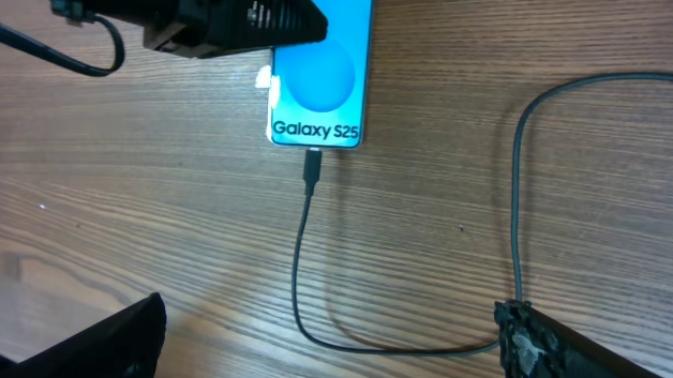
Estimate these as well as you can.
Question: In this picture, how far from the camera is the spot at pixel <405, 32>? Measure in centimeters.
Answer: Approx. 25 cm

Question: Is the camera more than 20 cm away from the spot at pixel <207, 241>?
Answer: Yes

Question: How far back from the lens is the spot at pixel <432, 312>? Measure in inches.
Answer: Approx. 11 in

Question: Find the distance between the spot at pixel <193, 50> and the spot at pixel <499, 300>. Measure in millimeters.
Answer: Approx. 260 mm

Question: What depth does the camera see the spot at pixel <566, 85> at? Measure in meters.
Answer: Approx. 0.21 m

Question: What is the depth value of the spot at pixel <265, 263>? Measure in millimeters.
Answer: Approx. 320 mm

